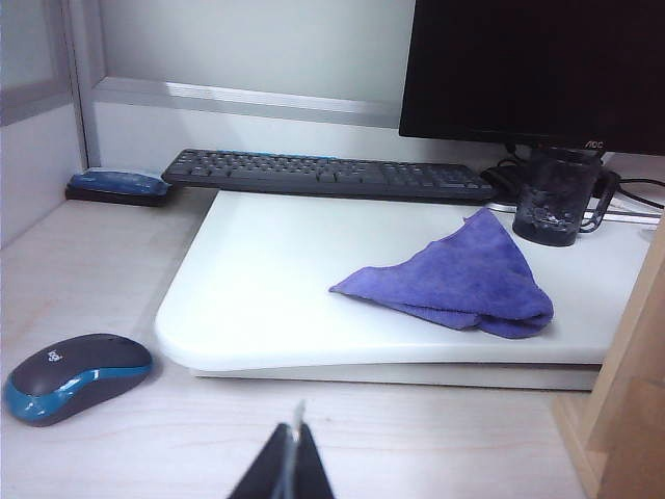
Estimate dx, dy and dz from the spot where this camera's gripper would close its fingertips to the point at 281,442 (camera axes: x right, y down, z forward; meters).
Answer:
(-0.002, -0.003, -0.007)

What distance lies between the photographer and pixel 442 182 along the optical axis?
658 millimetres

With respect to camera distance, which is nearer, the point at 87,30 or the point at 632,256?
the point at 632,256

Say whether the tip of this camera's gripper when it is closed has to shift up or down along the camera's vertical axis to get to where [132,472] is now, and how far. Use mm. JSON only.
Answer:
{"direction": "down", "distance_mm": 102}

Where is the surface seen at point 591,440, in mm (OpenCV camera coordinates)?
(174, 132, 329)

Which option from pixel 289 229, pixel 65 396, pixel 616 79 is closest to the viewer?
pixel 65 396

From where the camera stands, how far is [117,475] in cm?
29.5

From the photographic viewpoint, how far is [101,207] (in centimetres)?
66.7

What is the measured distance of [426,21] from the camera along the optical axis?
59.2cm

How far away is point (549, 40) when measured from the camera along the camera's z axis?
60.5 cm

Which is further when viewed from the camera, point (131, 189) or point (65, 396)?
point (131, 189)

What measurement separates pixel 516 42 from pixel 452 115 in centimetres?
11.6

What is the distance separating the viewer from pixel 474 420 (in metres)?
0.364

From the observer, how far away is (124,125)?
71.8 cm

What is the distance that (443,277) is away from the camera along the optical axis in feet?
1.276

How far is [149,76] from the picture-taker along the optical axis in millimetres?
720

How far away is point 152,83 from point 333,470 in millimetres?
617

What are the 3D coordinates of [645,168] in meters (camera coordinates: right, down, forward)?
(0.510, -0.137, 0.794)

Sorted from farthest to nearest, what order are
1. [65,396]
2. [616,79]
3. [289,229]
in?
[616,79] → [289,229] → [65,396]

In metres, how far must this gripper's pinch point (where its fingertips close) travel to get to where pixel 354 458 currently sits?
0.252

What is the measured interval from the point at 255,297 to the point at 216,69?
467 mm

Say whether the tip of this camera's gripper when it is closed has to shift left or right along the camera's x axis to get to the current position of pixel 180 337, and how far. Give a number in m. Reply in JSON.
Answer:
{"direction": "left", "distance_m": 0.106}

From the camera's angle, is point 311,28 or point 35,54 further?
point 311,28

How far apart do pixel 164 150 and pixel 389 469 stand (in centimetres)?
60.2

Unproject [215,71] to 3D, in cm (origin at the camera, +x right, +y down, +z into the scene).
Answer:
(-19.1, -27.3, 72.0)

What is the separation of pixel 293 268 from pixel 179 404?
0.155m

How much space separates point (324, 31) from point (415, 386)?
543 mm
